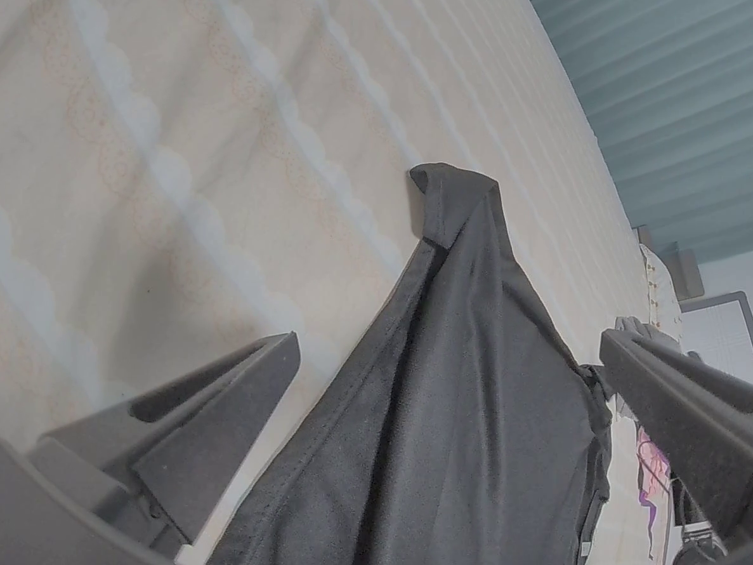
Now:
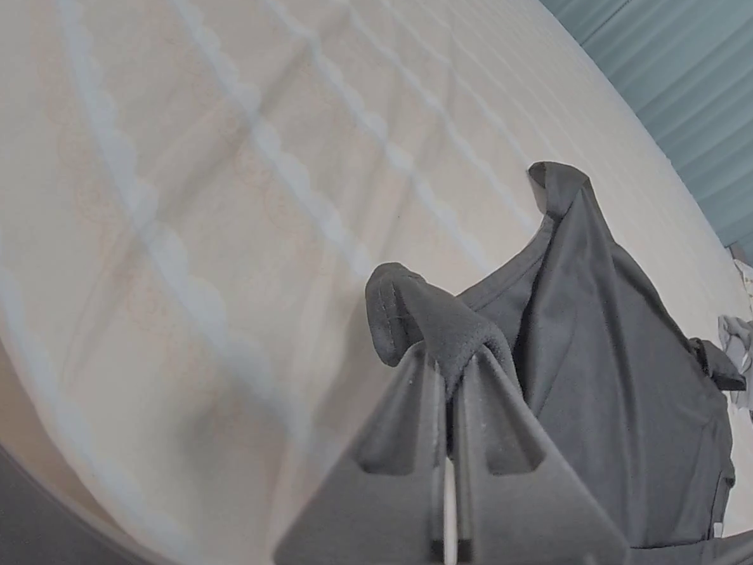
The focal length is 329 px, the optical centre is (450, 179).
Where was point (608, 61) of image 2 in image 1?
[555, 22]
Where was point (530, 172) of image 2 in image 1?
[409, 176]
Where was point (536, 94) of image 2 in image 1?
[453, 54]
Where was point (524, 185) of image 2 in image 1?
[395, 197]
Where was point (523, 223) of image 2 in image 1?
[378, 262]
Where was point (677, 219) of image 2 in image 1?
[592, 209]
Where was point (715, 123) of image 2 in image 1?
[650, 109]
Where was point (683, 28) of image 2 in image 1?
[642, 7]
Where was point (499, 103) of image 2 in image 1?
[389, 66]
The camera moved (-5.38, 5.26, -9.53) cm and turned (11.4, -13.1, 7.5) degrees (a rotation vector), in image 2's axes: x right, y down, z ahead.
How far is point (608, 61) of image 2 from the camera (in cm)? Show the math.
Same point in image 1: (555, 22)
Lens distortion: too large to triangulate
Estimated depth ≈ 141.1 cm
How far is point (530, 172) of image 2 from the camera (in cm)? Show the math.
Same point in image 1: (409, 176)
Lens distortion: small
Without the rotation = (409, 176) rotated by (-11.4, 13.1, -7.5) degrees = (489, 243)
Shift in y = 243 - 172 = 71 px
Pixels from centre = 243 - 179 = 64 px
Depth = (focal length × move down - pixels from centre × move ahead) / shift = (329 × 5.26 - 64 × (-9.53)) / 71 = (1730.54 - (-609.92)) / 71 = 2340.46 / 71 = 33.0 cm
